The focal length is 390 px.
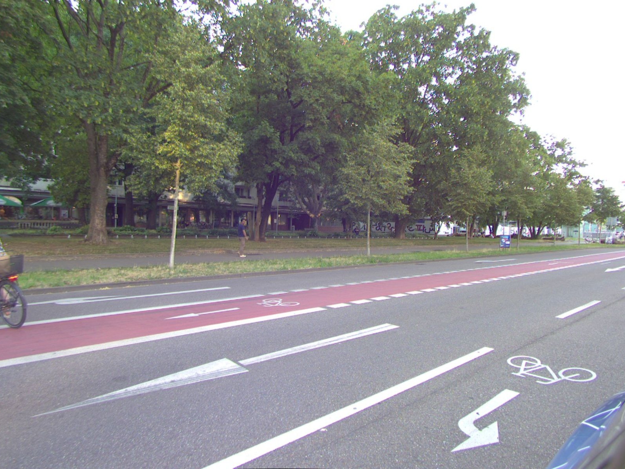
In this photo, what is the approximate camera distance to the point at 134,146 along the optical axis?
1097 cm

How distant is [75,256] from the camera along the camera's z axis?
13.8 metres

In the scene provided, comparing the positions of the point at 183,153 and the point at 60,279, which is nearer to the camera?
the point at 60,279

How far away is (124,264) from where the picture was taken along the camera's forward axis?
42.8 ft

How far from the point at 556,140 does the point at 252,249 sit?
174 feet

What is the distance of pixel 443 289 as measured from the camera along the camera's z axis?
1020 centimetres

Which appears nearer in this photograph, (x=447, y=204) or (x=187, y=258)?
(x=187, y=258)

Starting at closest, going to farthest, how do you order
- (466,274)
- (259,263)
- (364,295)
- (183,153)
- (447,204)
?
(364,295) < (183,153) < (466,274) < (259,263) < (447,204)

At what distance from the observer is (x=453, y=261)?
19.8 metres

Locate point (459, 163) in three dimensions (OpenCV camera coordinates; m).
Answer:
(9.95, -4.65, 27.15)

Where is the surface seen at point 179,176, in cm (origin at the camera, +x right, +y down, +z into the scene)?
(-460, -193, 1310)

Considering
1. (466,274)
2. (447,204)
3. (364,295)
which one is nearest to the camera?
(364,295)

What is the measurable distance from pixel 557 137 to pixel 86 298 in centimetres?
6245

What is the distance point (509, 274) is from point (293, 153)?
946 centimetres

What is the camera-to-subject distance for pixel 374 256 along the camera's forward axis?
19.2m

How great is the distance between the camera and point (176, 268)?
471 inches

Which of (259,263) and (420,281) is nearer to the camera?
(420,281)

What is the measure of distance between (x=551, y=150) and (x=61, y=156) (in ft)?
191

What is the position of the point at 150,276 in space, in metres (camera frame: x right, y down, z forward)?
(-4.46, 1.13, 10.42)

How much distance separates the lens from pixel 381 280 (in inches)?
456

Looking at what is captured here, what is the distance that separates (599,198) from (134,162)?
164 ft

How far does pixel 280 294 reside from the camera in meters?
8.89

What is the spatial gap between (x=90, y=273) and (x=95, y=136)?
944 centimetres
